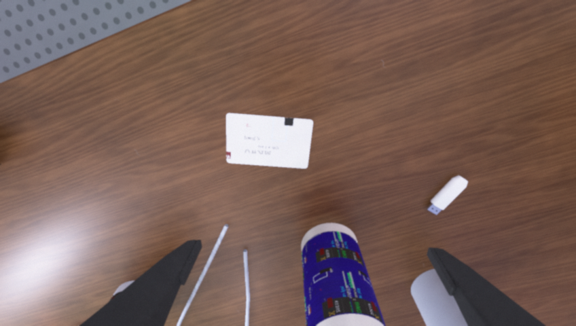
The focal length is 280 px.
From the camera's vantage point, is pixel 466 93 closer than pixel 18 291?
Yes

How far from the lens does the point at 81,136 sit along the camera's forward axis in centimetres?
28.3

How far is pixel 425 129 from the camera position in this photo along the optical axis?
0.922 feet

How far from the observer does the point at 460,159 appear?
295mm

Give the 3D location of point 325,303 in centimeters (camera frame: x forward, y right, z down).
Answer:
(23.8, 3.2, 12.0)

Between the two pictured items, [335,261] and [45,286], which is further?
[45,286]

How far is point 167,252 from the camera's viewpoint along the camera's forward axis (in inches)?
13.71

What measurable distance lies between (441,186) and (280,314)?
0.906 feet

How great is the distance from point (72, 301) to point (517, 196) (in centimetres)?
58.2

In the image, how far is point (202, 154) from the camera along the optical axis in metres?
0.292

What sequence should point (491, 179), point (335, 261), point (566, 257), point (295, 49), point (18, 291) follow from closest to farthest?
1. point (295, 49)
2. point (335, 261)
3. point (491, 179)
4. point (566, 257)
5. point (18, 291)

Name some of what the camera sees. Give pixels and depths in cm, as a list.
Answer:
- bottle [337, 280]: 25.4 cm
- plug [447, 194]: 30.3 cm
- card [268, 140]: 28.5 cm

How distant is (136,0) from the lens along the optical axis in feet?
2.508

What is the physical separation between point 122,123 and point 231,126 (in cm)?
10.9

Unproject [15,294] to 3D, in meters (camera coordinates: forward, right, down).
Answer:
(0.379, -0.371, 0.179)

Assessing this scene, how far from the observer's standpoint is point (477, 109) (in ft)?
0.894

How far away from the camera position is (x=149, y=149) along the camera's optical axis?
11.39 inches

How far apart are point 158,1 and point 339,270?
0.844 m
